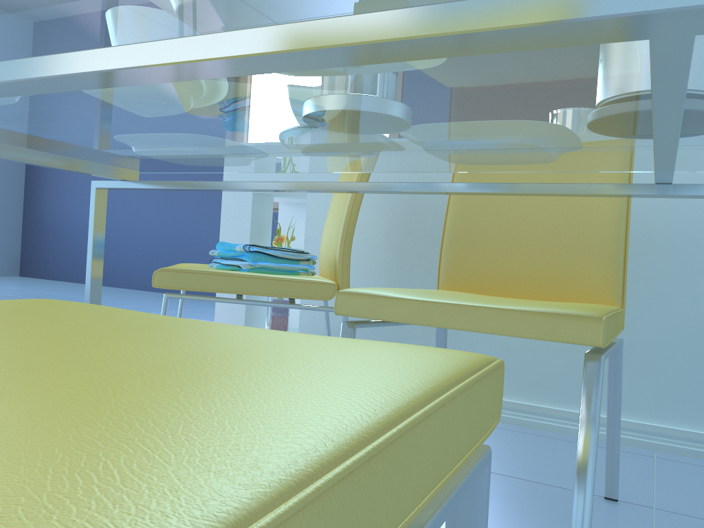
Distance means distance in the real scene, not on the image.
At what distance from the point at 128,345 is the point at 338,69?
0.88 feet

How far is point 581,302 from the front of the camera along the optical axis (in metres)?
1.13

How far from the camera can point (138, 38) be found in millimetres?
436

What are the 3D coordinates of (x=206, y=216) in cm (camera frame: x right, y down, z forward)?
(-118, -38, 496)

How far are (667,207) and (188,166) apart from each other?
1.15 metres

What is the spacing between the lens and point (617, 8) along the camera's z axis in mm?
248

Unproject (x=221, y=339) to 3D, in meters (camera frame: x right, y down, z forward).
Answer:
(-0.08, 0.05, 0.36)

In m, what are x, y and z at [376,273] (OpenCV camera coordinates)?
(0.07, 0.03, 1.86)

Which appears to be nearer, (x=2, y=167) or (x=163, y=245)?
(x=163, y=245)

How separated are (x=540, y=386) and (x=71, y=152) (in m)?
1.26

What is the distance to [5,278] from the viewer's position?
5.68 m

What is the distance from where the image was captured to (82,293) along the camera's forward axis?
15.2 ft

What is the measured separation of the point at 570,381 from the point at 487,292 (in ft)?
1.80

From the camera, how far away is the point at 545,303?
0.91 metres

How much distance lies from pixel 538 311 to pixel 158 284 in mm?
788

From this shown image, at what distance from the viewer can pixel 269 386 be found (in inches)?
9.5

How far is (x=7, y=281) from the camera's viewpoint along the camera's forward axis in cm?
531

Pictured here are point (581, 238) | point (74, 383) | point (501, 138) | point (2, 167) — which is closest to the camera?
point (74, 383)

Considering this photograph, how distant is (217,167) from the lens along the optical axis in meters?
1.13

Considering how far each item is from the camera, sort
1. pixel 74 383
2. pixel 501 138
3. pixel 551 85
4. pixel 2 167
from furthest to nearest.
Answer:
pixel 2 167 > pixel 501 138 > pixel 551 85 > pixel 74 383

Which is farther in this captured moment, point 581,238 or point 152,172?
point 152,172

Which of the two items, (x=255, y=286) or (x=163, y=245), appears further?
(x=163, y=245)

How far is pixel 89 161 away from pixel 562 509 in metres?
1.09
